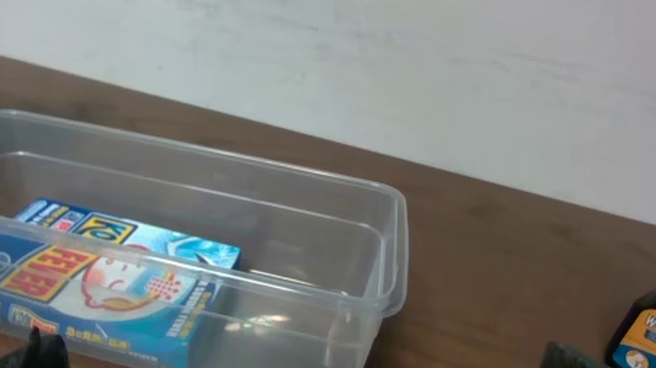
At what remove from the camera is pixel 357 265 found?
1.162ft

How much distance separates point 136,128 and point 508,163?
46.0cm

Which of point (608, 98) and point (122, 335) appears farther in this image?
point (608, 98)

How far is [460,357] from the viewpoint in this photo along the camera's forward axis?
33.0 cm

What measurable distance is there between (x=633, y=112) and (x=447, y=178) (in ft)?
0.672

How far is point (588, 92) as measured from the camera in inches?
20.77

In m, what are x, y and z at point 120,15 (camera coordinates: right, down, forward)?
(-0.294, -0.238, 0.658)

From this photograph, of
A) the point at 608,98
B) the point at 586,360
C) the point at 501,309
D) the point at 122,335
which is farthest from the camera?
the point at 608,98

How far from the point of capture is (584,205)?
58.0 cm

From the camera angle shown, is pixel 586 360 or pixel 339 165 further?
pixel 339 165

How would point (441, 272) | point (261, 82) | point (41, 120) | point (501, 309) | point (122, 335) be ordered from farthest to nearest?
point (261, 82), point (441, 272), point (501, 309), point (41, 120), point (122, 335)

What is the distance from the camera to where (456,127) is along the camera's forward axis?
0.586 m

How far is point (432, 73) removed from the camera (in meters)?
0.566

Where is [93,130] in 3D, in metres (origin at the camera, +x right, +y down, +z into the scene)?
(-0.180, -0.041, 0.354)

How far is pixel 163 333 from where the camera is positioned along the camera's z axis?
25.7cm

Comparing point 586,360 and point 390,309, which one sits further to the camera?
point 390,309

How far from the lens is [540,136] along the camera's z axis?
56.1 centimetres

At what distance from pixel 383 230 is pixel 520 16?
32.8 centimetres

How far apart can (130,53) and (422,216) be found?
1.581ft

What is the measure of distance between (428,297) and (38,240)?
281mm

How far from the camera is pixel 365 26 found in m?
0.565

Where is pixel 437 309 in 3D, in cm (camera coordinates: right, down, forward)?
(8.5, 9.9, 37.2)

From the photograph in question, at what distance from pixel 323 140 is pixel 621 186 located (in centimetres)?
35.9
